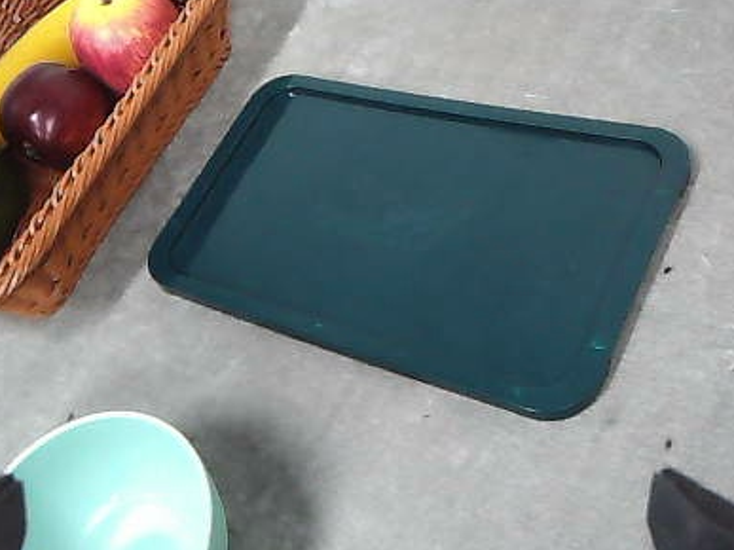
Prompt: Range to pixel (x=664, y=395)?
Response: 36.9cm

Prompt: Camera-to-pixel (x=511, y=437) range?
Response: 37.9cm

Prompt: What distance is pixel (x=211, y=518) from the camera at?
Response: 34.1cm

Prompt: What distance is pixel (x=446, y=245) from the camera at?
Response: 44.1cm

Prompt: Need depth of pixel (x=181, y=287) from the camera.
Response: 47.6cm

Prompt: Range to pixel (x=459, y=97)?
Response: 50.0cm

Prompt: Pixel (x=484, y=351) closer than 70cm to the lens?
Response: yes

